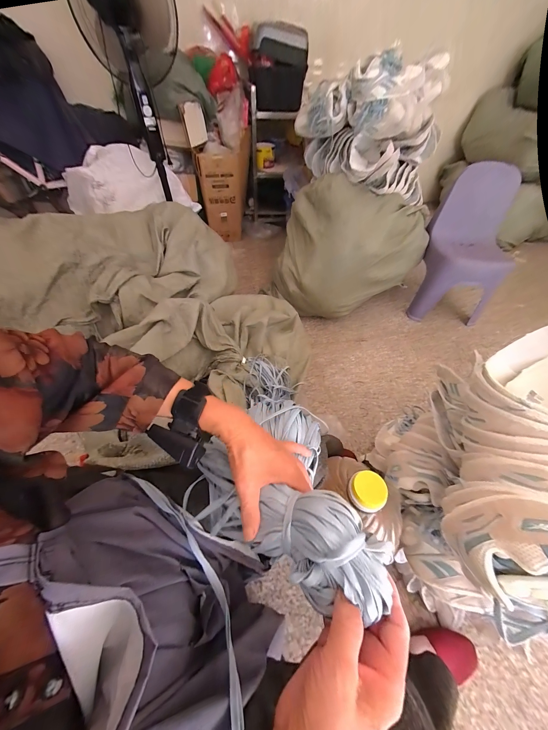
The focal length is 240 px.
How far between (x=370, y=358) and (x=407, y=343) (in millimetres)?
225

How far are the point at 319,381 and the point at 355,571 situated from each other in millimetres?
810

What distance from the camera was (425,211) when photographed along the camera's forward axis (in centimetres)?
105.4

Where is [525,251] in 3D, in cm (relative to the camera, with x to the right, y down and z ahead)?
(163.6, -73.5, 158.4)

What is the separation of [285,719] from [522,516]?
31.1 centimetres

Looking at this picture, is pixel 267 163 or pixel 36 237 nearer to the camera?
pixel 36 237

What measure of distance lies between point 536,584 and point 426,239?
123.8 cm

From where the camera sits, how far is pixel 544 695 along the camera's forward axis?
54.0 centimetres

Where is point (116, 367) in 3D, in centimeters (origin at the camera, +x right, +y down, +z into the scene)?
(-18.4, 0.3, 28.5)

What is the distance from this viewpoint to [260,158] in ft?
3.996

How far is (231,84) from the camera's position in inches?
40.29

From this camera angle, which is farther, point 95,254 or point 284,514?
point 95,254

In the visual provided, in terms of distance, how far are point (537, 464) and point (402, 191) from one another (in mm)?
1036

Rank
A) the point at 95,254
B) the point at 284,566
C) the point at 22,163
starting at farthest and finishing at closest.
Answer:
the point at 22,163 > the point at 95,254 > the point at 284,566

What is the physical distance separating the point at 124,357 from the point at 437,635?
2.933 feet

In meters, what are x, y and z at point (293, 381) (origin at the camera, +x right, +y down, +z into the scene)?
(0.065, 0.055, 0.807)

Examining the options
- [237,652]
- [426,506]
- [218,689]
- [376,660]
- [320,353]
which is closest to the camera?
[376,660]

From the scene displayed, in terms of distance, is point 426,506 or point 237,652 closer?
point 237,652

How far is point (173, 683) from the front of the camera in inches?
9.72

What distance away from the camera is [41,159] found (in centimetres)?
141.3

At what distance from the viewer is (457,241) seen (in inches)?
43.42

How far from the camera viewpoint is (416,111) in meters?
0.791

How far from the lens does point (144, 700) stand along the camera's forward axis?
22.2cm
